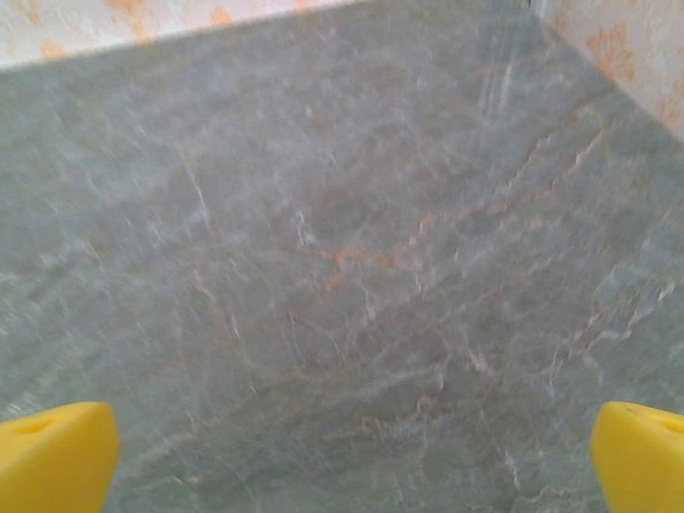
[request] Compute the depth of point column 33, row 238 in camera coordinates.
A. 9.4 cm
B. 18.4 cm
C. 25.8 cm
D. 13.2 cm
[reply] C. 25.8 cm
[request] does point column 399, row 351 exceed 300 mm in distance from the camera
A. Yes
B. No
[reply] B. No
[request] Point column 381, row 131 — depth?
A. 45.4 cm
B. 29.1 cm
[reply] B. 29.1 cm
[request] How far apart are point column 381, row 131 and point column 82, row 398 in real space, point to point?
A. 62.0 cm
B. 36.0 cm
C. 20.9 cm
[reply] C. 20.9 cm
